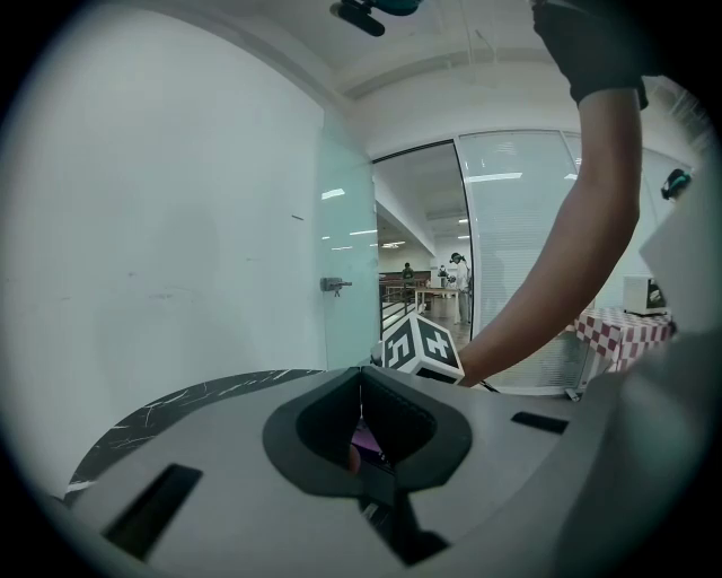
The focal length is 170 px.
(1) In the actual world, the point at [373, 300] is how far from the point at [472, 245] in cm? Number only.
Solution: 96.6
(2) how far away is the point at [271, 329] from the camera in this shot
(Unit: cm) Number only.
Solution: 78.5
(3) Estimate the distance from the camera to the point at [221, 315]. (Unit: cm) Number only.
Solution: 59.6
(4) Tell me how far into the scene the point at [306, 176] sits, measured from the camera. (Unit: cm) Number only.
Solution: 92.5
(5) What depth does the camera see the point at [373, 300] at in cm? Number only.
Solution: 157.7
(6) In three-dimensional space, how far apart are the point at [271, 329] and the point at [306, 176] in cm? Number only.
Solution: 91.4
